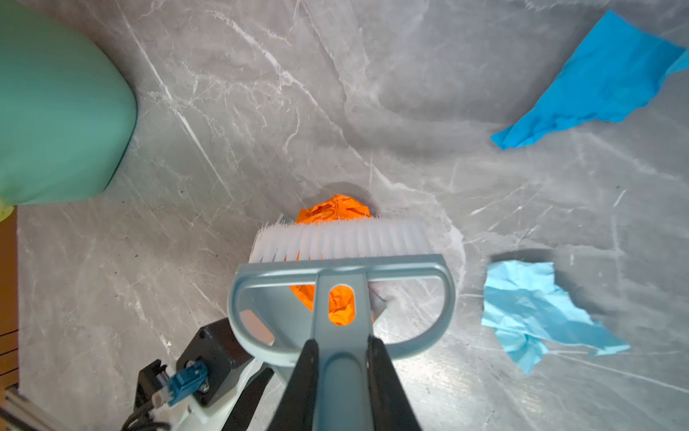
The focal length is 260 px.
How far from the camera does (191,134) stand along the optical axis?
310mm

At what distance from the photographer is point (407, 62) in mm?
218

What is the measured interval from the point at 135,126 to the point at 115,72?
2.64 inches

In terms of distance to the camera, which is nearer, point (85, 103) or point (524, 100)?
point (524, 100)

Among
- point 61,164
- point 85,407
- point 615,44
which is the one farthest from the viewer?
point 85,407

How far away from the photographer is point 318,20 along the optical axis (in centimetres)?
24.3

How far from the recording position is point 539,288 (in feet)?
0.633

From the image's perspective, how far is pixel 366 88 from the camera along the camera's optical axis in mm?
232

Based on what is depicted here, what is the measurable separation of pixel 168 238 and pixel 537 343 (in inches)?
15.32

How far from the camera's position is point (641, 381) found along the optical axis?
18.2cm

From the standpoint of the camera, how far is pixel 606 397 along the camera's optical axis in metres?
0.189

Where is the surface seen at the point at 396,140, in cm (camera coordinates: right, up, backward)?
(4.4, 6.2, -22.6)

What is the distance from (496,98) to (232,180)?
0.263 meters

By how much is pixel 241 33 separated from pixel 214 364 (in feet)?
0.957

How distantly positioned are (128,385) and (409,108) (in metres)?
0.502

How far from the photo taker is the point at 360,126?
23.6 cm

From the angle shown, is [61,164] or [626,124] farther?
[61,164]

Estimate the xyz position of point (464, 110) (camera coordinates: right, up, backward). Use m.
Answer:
(0.095, 0.078, -0.206)

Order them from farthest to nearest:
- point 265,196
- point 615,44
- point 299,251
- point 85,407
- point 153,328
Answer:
point 85,407, point 153,328, point 265,196, point 615,44, point 299,251

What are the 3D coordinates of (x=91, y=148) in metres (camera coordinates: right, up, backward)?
(-0.305, 0.077, -0.314)

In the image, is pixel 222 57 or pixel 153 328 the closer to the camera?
pixel 222 57

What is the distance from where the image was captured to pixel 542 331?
0.180 m

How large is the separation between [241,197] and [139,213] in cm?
17.3
